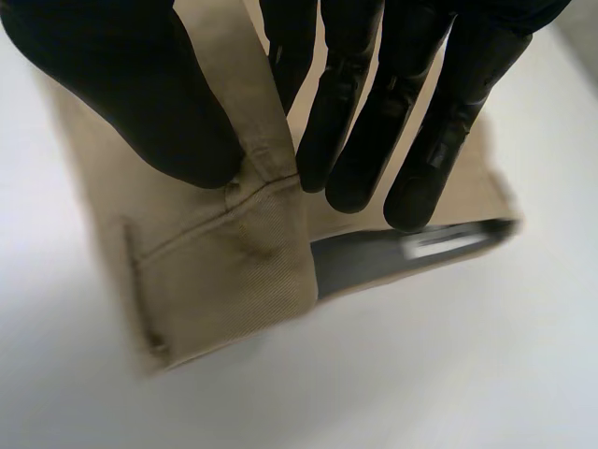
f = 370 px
Input: Which one's nearer, the spot at 556,123 or the spot at 547,218?
Output: The spot at 547,218
Input: What depth does the camera see the spot at 579,103 at? Don't use digits.
Output: Fifty-three centimetres
Input: Which is farther out, the spot at 560,234 or the spot at 537,41?
Output: The spot at 537,41
Input: What's the depth to the spot at 497,113? Don't use digits.
Output: Forty-eight centimetres
Input: depth from camera for the spot at 501,93
Don't use digits.
Output: Forty-nine centimetres
Input: The spot at 556,123 from the spot at 579,103, distance? Don't use digits.
Output: Seven centimetres
